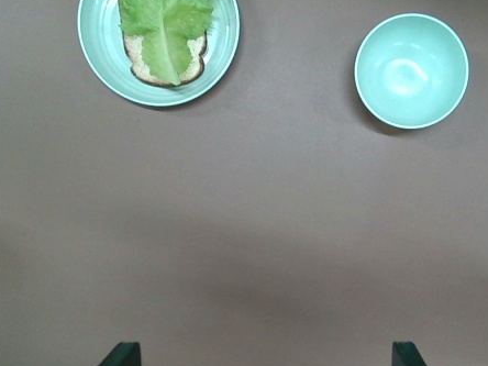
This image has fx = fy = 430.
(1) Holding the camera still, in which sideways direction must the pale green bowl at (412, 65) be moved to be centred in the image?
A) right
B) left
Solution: B
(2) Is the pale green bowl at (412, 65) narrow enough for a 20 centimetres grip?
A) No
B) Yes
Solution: B
